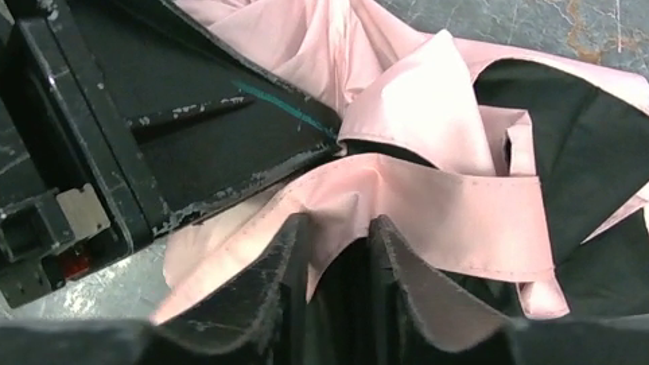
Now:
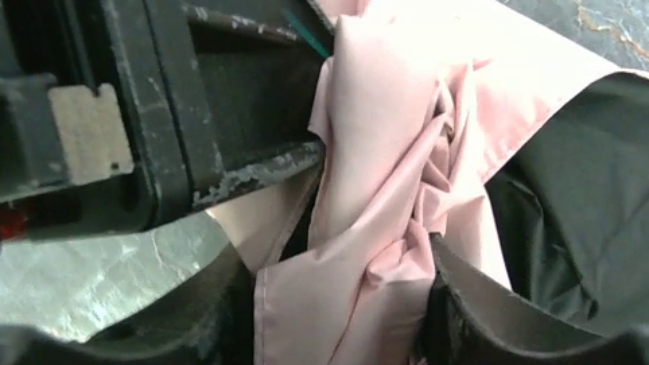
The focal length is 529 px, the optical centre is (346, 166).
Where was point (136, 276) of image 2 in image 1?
hidden
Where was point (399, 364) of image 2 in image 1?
moved
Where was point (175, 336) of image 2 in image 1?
on the gripper
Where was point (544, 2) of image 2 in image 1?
out of view
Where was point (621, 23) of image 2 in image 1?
out of view
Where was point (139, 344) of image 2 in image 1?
on the gripper
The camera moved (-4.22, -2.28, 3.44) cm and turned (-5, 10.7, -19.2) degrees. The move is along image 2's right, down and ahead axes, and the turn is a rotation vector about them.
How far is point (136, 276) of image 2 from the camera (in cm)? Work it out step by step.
Match in image 1: hidden, so can't triangulate
Estimated depth ≈ 16.1 cm
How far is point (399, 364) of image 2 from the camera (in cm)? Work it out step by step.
Match in image 1: it moved, so can't triangulate
Estimated depth ≈ 10.8 cm
